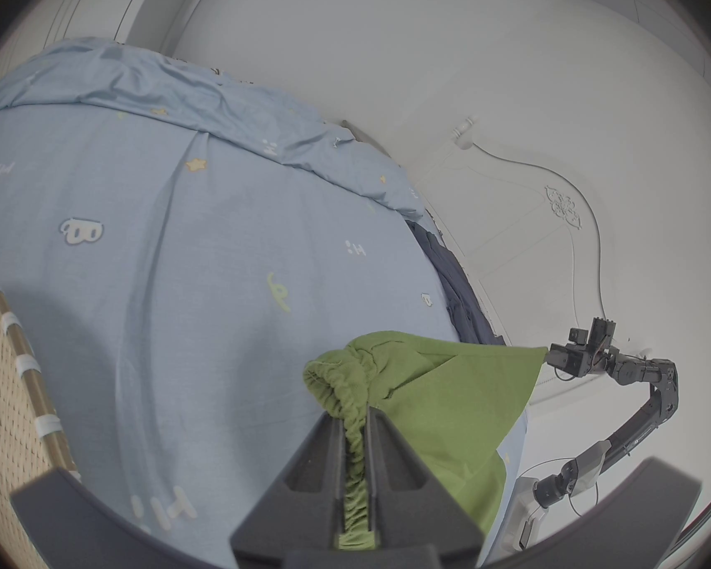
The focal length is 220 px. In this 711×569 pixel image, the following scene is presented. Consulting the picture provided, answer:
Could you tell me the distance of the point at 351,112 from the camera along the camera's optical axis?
124.7cm

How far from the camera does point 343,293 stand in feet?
1.04

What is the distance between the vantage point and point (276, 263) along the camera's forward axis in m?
0.26

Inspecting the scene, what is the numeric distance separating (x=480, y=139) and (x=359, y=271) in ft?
3.79

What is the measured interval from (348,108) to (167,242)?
1549mm

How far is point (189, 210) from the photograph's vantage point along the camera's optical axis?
212 mm

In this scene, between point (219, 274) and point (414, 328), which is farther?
point (414, 328)

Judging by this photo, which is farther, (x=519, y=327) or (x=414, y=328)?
(x=519, y=327)

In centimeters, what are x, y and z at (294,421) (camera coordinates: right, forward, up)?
(-5.7, 17.2, -12.5)

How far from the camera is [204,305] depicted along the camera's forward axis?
174mm

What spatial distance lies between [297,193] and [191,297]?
283 millimetres

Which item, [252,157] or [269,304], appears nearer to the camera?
[269,304]

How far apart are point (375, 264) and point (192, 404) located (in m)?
0.37

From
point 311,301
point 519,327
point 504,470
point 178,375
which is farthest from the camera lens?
point 519,327

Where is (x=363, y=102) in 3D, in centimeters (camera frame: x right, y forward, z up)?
(5.5, 120.6, 122.9)

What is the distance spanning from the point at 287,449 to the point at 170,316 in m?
0.15

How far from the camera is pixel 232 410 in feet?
0.47

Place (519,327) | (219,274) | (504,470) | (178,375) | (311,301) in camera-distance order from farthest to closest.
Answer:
1. (519,327)
2. (504,470)
3. (311,301)
4. (219,274)
5. (178,375)

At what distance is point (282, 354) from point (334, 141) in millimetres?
576

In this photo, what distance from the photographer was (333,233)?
38.9 cm

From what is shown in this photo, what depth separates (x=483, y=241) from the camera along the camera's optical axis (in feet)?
3.03

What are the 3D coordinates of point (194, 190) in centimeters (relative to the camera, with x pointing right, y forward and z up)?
(-20.9, 22.9, 12.6)

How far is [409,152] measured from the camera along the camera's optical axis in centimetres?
133.0
